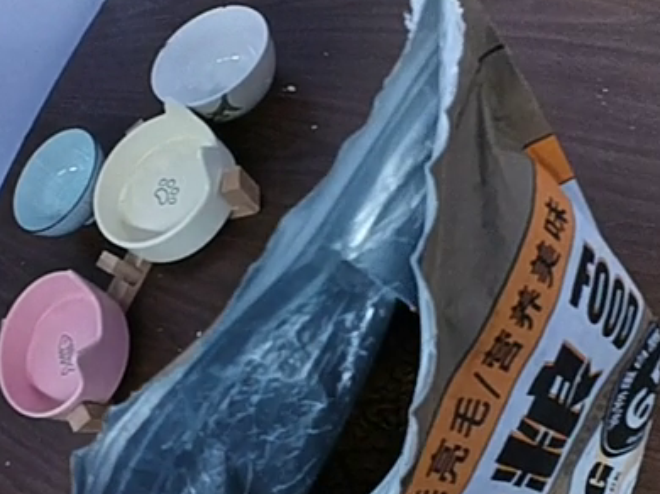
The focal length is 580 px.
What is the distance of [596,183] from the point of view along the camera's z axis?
0.389 metres

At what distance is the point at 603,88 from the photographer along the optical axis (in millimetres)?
416

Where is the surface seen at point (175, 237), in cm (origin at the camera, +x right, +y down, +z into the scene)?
(-12.1, -0.7, 43.8)

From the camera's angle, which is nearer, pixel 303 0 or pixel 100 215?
pixel 100 215

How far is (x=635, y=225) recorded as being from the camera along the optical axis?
368 mm

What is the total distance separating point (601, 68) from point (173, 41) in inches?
15.24

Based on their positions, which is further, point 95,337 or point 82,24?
point 82,24

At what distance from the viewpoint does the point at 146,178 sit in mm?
496

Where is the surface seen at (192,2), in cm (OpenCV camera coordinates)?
(-16.4, -29.5, 63.5)

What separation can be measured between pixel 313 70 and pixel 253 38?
65 mm

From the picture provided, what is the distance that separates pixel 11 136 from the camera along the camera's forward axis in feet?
2.217

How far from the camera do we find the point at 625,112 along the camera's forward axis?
402 mm

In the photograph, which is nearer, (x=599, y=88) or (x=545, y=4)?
(x=599, y=88)

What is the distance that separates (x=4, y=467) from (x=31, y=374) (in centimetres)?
10.9

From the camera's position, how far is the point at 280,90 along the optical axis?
0.523m

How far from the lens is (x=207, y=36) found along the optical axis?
51.6cm

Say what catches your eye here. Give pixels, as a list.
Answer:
- pet food [381, 383]

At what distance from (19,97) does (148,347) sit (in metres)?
0.445
